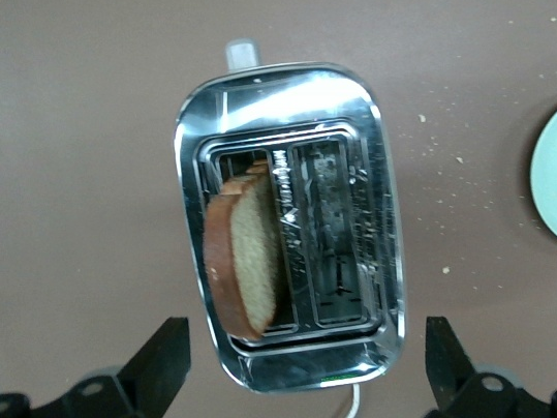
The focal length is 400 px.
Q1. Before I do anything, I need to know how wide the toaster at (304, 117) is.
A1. 15.3 centimeters.

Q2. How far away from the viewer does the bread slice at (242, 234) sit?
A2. 25.9 centimeters.

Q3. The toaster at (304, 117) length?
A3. 24.3 centimeters.

